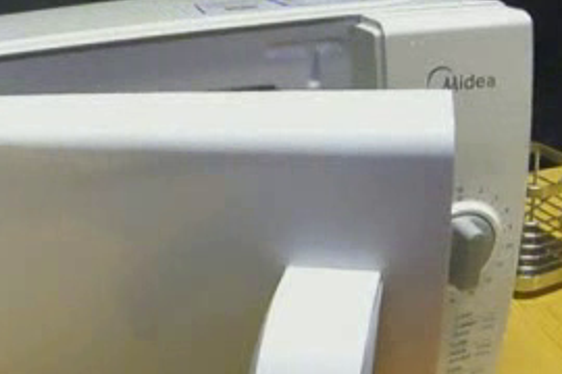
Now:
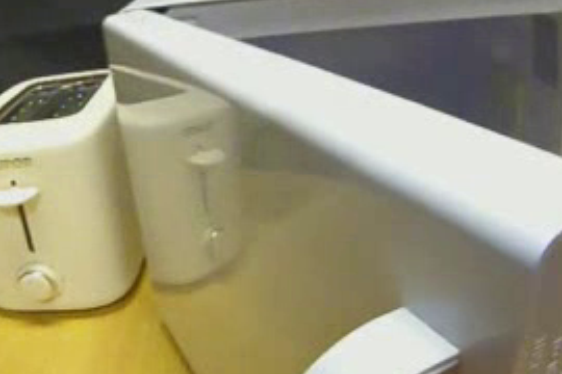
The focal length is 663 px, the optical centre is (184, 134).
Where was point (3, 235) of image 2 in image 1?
out of view
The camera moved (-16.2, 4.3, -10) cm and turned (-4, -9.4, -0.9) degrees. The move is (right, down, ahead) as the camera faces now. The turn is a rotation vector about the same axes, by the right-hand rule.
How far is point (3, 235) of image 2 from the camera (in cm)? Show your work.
Same point in image 1: out of view, so can't triangulate
Depth ≈ 45.3 cm
